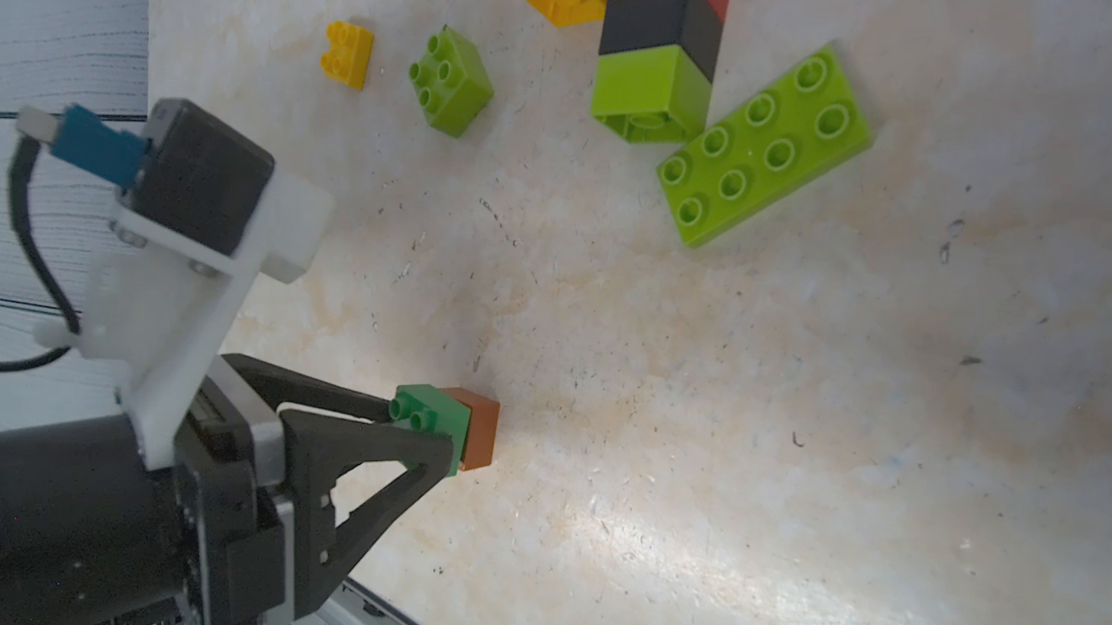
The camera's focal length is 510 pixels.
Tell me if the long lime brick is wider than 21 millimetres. Yes.
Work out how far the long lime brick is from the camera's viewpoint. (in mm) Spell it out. One hundred sixty-nine millimetres.
